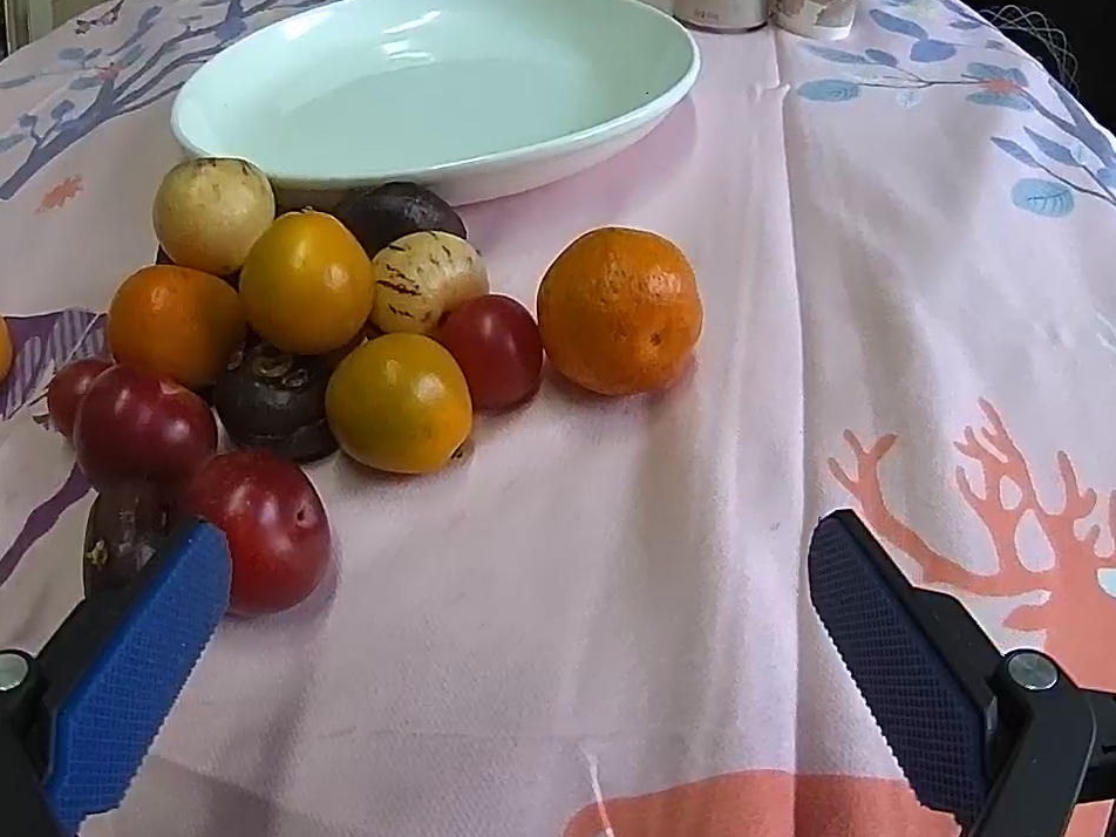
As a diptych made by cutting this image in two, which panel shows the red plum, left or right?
Left
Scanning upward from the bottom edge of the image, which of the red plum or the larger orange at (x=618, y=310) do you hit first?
The red plum
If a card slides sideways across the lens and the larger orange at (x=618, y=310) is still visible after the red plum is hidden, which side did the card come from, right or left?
Left
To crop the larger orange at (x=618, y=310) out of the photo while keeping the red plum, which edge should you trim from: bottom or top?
Top
